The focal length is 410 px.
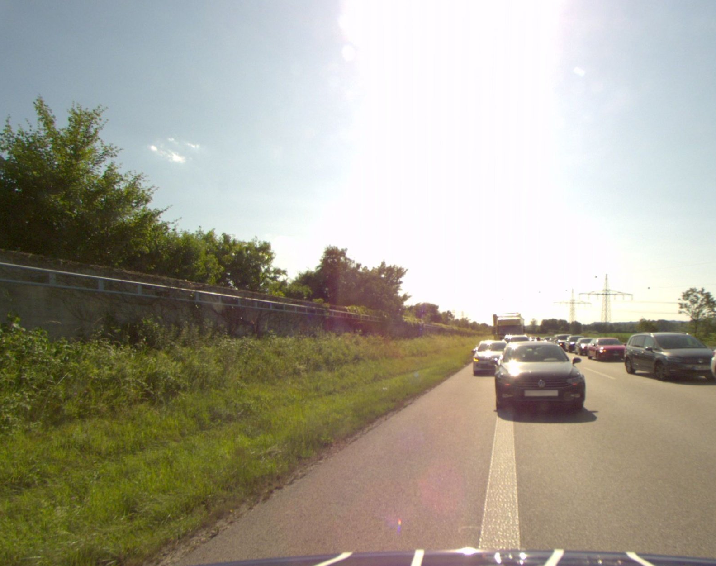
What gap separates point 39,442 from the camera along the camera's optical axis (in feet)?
18.9

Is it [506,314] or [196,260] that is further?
[506,314]

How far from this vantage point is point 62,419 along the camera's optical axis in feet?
20.2

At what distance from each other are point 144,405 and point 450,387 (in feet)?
29.6

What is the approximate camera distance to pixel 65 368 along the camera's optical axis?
7.16 m

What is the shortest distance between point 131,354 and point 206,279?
4500mm

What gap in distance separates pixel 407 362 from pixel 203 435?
1650cm

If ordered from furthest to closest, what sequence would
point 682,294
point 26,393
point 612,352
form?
point 682,294 > point 612,352 > point 26,393

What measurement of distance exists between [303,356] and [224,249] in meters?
4.58

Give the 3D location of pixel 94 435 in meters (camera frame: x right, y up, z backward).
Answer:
(-3.72, -2.23, -6.33)

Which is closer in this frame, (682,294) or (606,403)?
(606,403)

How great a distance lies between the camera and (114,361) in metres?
8.07

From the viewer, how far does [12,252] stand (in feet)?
31.2

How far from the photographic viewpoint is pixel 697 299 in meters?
53.6

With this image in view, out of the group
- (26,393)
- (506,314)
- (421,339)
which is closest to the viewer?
(26,393)

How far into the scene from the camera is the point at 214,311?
38.9 feet

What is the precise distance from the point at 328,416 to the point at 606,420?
566 cm

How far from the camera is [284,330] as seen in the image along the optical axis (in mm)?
15214

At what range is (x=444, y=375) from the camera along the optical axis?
57.0 feet

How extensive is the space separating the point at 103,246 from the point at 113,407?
4.19m

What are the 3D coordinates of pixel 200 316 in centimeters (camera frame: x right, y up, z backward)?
(-394, -92, -1136)

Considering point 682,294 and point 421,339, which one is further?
point 682,294

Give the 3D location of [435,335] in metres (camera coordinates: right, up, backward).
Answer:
(8.17, -5.29, -40.95)
